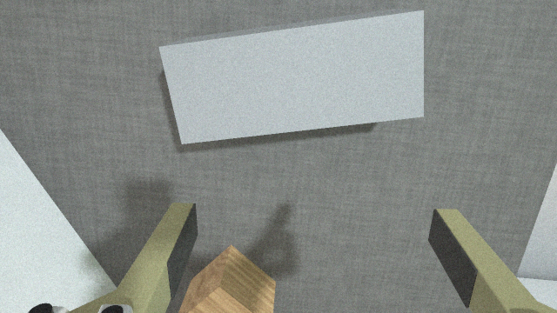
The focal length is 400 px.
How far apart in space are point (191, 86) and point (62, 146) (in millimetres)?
152

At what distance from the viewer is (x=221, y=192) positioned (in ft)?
1.06

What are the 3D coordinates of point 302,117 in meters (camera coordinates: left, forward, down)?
(-0.014, 0.233, -0.023)

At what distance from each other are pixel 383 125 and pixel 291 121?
0.09 m

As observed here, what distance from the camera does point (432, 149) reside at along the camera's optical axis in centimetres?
30.0

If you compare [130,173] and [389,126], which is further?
[130,173]

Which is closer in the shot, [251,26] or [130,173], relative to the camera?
[251,26]

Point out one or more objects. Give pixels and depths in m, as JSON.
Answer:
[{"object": "block", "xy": [298, 76], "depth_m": 0.224}]

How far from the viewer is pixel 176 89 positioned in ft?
0.76

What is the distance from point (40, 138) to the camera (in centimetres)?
31.2

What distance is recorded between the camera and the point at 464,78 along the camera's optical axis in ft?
0.92

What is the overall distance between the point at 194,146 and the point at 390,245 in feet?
0.59

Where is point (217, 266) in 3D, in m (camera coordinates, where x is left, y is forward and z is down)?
(0.051, 0.327, 0.091)

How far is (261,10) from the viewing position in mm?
270

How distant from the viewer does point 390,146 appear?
0.986 feet

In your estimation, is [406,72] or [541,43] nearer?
[406,72]

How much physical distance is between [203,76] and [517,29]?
21.1cm

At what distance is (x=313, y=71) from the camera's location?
223 mm
